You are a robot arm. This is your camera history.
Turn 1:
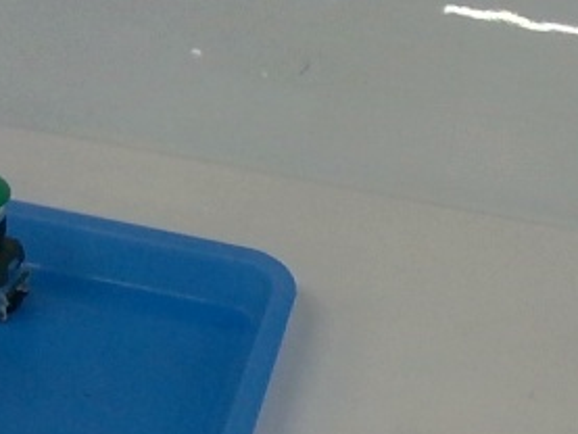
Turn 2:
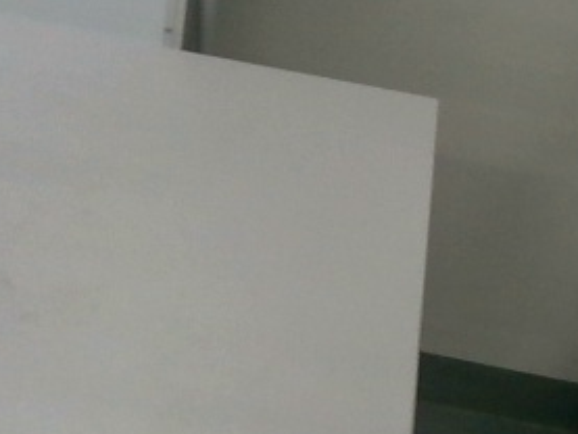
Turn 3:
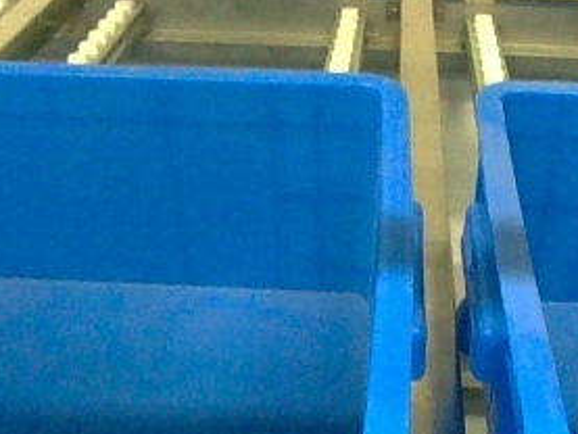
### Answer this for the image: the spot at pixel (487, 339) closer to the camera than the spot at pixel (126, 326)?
Yes

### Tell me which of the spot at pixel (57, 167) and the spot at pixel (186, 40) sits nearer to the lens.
spot at pixel (57, 167)

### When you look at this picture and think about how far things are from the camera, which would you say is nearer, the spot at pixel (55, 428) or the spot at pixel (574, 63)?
spot at pixel (55, 428)

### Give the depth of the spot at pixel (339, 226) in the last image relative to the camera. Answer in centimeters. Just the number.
54.1

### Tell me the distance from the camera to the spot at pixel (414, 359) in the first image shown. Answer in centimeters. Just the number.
48.4

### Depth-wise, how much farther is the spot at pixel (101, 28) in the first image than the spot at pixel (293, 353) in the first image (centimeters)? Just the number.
16.9

